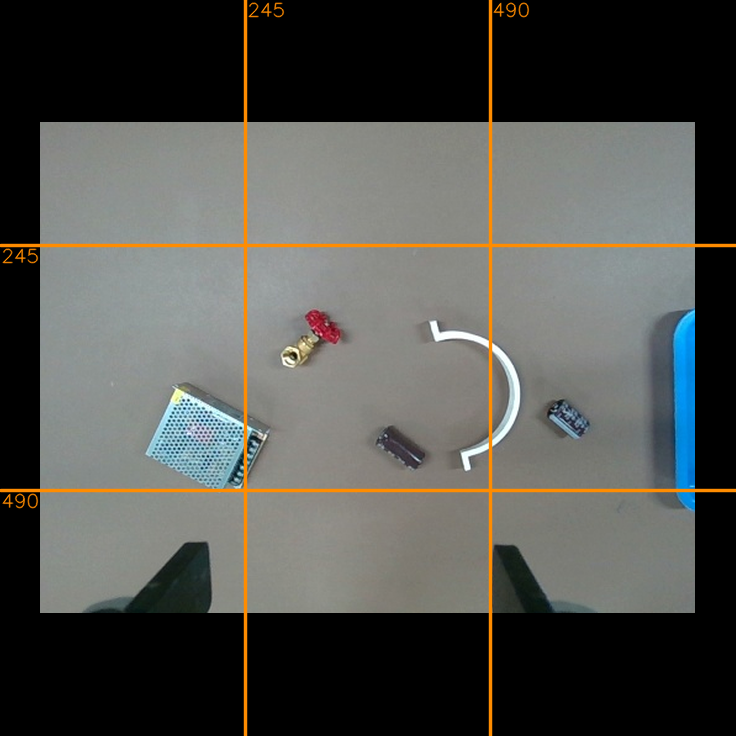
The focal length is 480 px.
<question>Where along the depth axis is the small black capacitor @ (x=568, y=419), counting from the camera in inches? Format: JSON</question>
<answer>{"value_in": 23.5}</answer>
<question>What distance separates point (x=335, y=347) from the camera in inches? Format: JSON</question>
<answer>{"value_in": 24.7}</answer>
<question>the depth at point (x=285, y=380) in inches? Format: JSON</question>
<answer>{"value_in": 25.0}</answer>
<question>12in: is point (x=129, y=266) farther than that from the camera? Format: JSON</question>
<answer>{"value": true}</answer>
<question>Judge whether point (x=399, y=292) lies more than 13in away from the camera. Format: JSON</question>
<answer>{"value": true}</answer>
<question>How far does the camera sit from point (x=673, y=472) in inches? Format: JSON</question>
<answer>{"value_in": 24.5}</answer>
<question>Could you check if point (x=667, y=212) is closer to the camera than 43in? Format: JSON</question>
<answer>{"value": true}</answer>
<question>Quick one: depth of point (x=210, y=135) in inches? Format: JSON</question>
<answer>{"value_in": 23.9}</answer>
